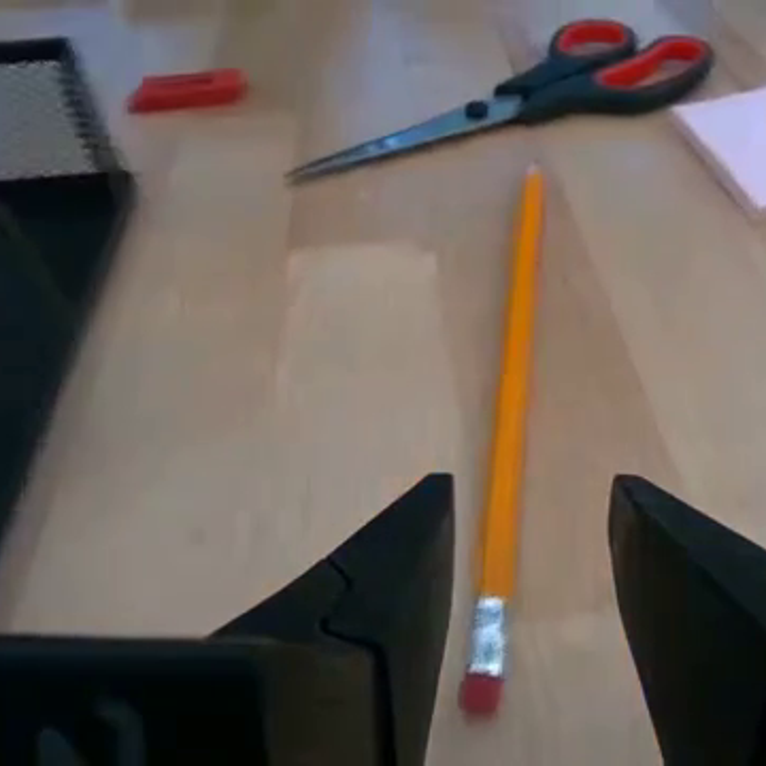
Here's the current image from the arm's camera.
Input: Pushing the red-handled scissors rightward: does that bring it nearer the image centre?
Output: No.
Input: Poking the red block at (186, 90) so it drifts away from the red-handled scissors: left or right side, as the camera sees it?
Output: Right.
